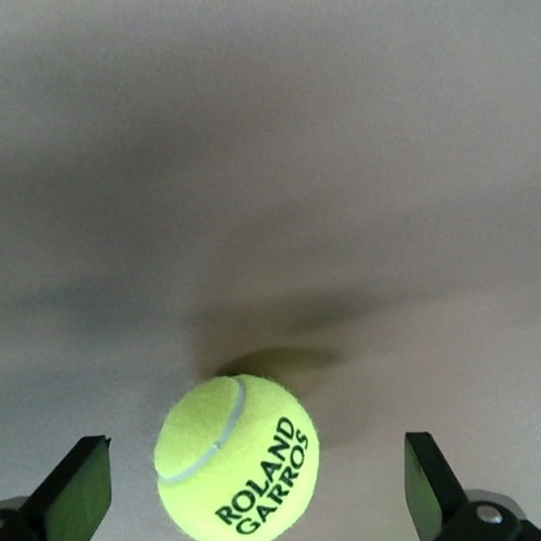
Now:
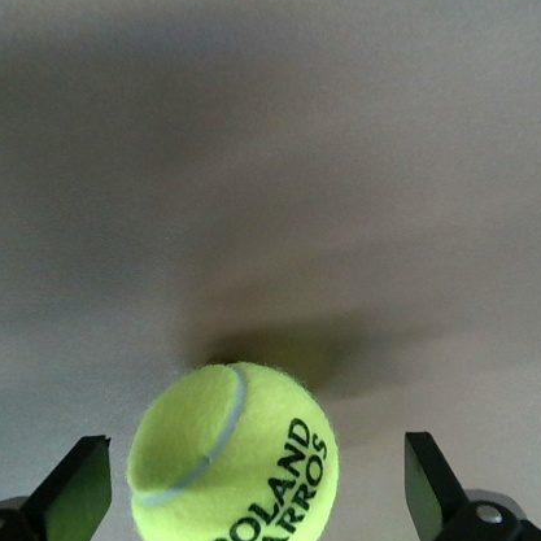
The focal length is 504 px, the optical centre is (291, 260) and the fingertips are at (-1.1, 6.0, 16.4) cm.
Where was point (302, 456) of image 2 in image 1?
[288, 445]
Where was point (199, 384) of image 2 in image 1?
[209, 391]
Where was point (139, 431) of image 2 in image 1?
[163, 427]
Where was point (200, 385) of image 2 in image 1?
[210, 392]
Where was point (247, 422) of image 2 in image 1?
[245, 420]
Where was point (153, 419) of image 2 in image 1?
[174, 418]
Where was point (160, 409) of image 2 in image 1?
[179, 410]
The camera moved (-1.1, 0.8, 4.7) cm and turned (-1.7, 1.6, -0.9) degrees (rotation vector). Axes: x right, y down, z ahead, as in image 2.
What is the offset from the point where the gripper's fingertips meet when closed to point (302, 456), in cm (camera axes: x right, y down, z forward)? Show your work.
Same point in image 1: (288, 445)
Lens distortion: small
Corrected for the turn = (288, 445) rotated by (1.7, -1.6, 0.9) degrees = (271, 428)
Parallax in x = 271 - 302 = -31 px
Pixels from centre = 271 - 291 = -20 px
Depth = (focal length * move right - pixels from centre * move ahead) / parallax = (504 * (-1.1) - (-20) * 4.7) / (-31) = (-554.4 - (-94)) / (-31) = -460.4 / (-31) = 14.9 cm
Right of the camera = (x - centre x) * depth / focal length = (302 - 291) * 14.9 / 504 = 0.3 cm
Down from the camera = (y - centre y) * depth / focal length = (456 - 260) * 14.9 / 504 = 5.8 cm
From the fingertips = (right, down, depth) - fingertips = (0.3, 5.8, 14.9) - (-1.1, 6.0, 16.4) = (1.4, -0.2, -1.5) cm
Is that point where the fingertips would close? yes
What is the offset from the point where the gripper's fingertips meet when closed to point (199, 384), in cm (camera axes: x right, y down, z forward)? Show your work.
Same point in image 1: (209, 391)
Lens distortion: small, but the point shifts too little to triangulate reliably
Depth: about 15.8 cm
Right of the camera = (x - centre x) * depth / focal length = (199 - 291) * 15.8 / 504 = -2.9 cm
Down from the camera = (y - centre y) * depth / focal length = (384 - 260) * 15.8 / 504 = 3.9 cm
From the fingertips = (right, down, depth) - fingertips = (-2.9, 3.9, 15.8) - (-1.1, 6.0, 16.4) = (-1.8, -2.1, -0.6) cm
Is that point where the fingertips would close? no
